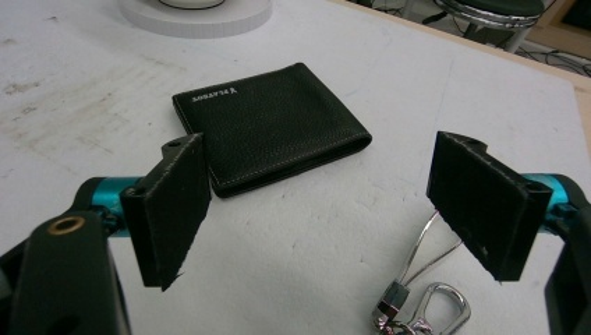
Give the range difference of the point at x=91, y=41 relative to the point at x=459, y=226. Use a full sentence. -> The distance from the camera to the point at x=91, y=41 exceeds that to the point at x=459, y=226 by 18.3 cm.
Estimate the camera's range to the point at x=113, y=77. Use a full sentence. -> The estimated depth of the point at x=113, y=77 from the camera is 24.3 cm.
Report the depth value at the point at x=112, y=119. Use a full sentence. -> Along the camera's viewing axis, the point at x=112, y=119 is 21.2 cm out.
The point at x=98, y=131 is further than the point at x=84, y=235 by how much? Use a full sentence. -> In this image, the point at x=98, y=131 is behind the point at x=84, y=235 by roughly 14.0 cm.
